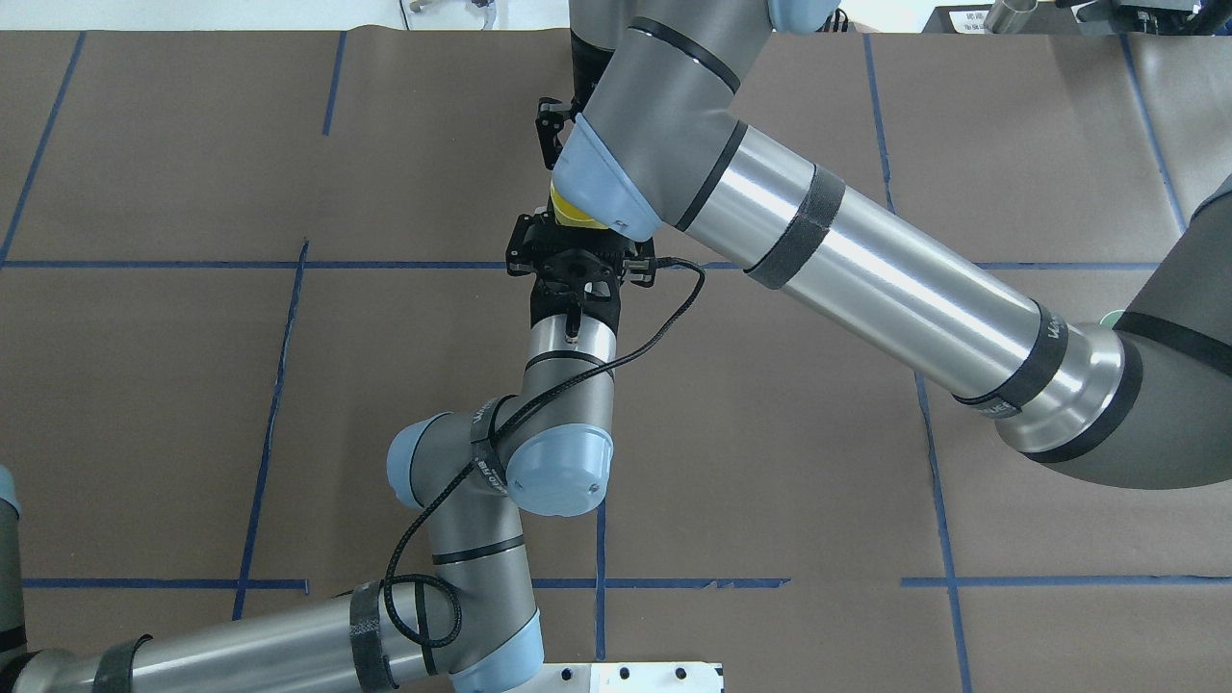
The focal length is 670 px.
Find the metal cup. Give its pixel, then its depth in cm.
(1006, 17), 107.7 cm
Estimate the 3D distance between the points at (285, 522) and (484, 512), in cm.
37.7
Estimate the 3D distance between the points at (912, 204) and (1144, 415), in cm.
59.9
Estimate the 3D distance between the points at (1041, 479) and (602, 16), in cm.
72.7
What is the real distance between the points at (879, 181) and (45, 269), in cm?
113.2
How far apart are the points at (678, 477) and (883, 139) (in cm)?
58.0
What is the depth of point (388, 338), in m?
0.858
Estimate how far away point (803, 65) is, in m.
1.020
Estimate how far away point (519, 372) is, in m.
0.847
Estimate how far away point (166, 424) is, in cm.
81.6
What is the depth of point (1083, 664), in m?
0.733
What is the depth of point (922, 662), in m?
0.730
